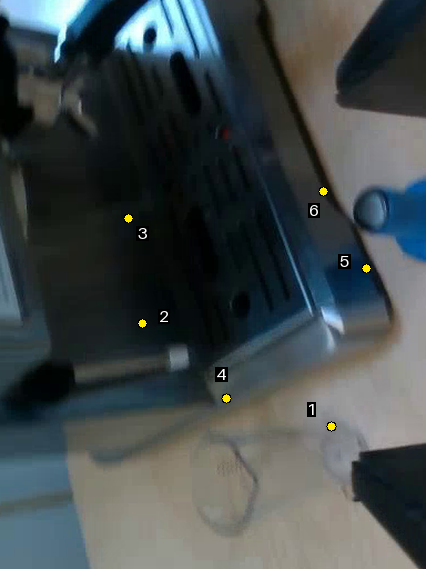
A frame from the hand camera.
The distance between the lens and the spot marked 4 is 46.4 cm.
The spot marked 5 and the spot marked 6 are 5.7 cm apart.
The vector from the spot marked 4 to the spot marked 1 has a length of 7.4 cm.
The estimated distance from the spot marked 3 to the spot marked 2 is 8.6 cm.
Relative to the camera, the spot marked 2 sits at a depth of 46.5 cm.
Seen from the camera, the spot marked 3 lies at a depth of 50.3 cm.
